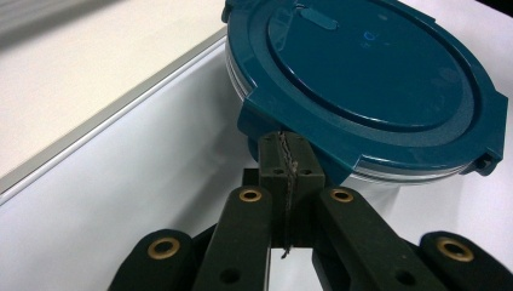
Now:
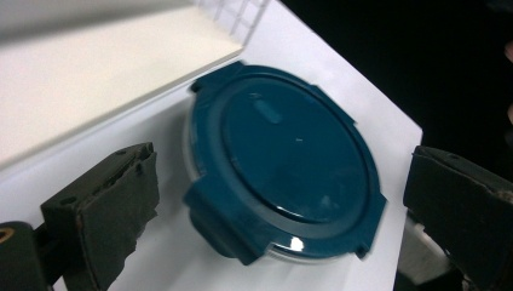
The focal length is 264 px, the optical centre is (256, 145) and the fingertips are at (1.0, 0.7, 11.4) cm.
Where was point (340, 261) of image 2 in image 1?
[459, 178]
